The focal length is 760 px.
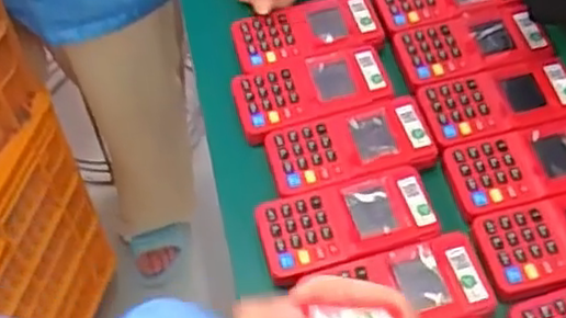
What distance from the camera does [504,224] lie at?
0.530m

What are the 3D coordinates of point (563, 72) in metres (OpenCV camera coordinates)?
(0.220, -0.068, 0.595)

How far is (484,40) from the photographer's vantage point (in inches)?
24.50

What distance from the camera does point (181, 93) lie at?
1028 mm

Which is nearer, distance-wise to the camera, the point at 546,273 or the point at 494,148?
the point at 546,273

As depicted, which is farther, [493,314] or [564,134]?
[564,134]

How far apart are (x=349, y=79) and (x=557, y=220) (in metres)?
0.189

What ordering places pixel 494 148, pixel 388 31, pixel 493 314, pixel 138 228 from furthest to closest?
pixel 138 228 → pixel 388 31 → pixel 494 148 → pixel 493 314

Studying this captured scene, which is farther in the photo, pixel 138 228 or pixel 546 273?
pixel 138 228

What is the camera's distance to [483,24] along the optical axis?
0.634m

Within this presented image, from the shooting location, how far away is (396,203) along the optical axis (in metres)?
0.537

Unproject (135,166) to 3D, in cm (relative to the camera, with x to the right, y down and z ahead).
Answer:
(-22.8, 1.1, 118.1)

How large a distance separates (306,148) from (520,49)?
0.196 meters

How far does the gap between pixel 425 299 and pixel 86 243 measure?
677 millimetres

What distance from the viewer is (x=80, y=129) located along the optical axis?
133.0cm

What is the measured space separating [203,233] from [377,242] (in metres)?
0.974

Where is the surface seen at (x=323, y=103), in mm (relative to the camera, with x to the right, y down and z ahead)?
(31, -43, 594)

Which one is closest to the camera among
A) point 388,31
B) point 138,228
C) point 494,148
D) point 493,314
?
point 493,314

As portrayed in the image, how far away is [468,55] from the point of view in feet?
2.016

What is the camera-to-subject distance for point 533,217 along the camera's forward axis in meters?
0.531

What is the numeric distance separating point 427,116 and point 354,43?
0.088 metres

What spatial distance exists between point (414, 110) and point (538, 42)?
4.87 inches

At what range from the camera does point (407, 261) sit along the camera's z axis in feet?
1.677
